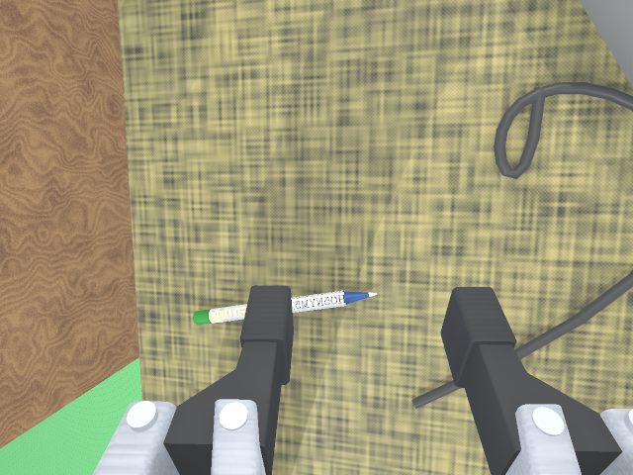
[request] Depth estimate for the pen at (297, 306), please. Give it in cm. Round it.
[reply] around 26 centimetres
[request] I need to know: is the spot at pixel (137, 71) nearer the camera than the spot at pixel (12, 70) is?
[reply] yep
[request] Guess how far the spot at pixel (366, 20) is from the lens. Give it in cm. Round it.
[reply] around 24 centimetres
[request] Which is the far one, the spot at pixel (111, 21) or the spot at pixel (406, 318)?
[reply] the spot at pixel (111, 21)
